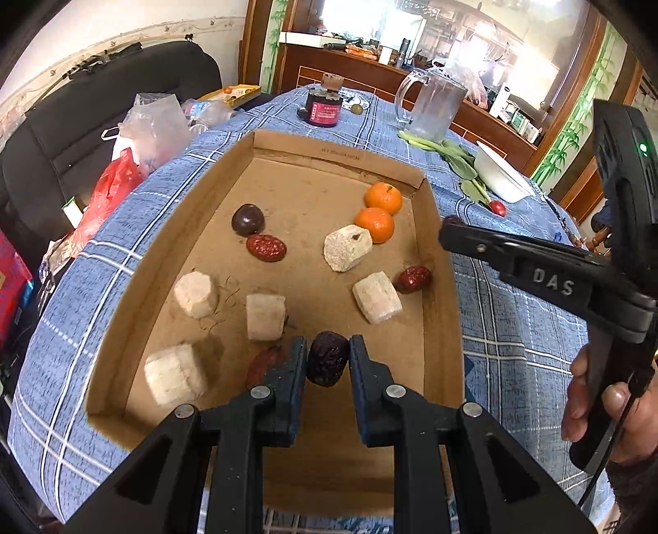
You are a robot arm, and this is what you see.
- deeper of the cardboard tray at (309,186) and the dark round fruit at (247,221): cardboard tray
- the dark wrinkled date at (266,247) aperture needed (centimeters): 2.0
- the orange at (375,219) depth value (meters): 0.205
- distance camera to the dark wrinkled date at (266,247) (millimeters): 176
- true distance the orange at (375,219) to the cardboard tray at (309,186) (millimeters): 88
